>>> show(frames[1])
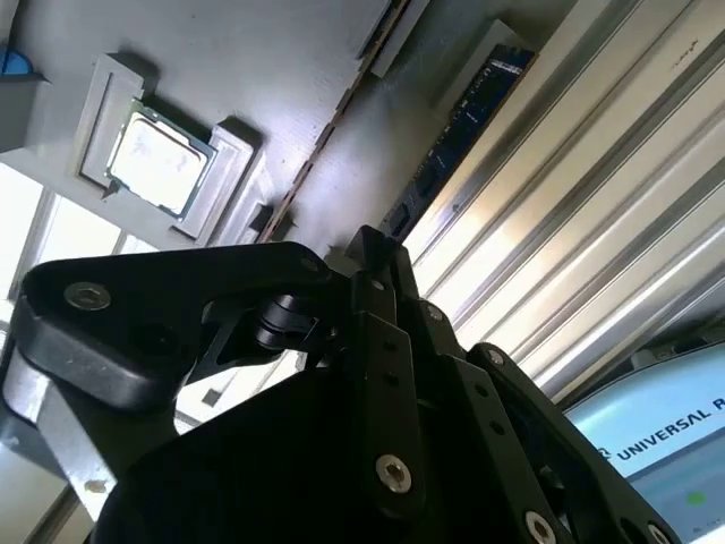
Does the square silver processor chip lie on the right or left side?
left
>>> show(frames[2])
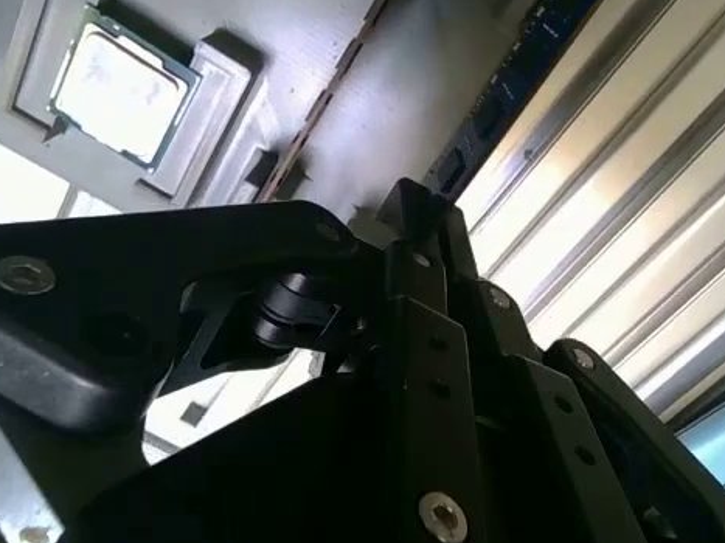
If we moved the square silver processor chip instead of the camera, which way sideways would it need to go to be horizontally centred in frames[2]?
right
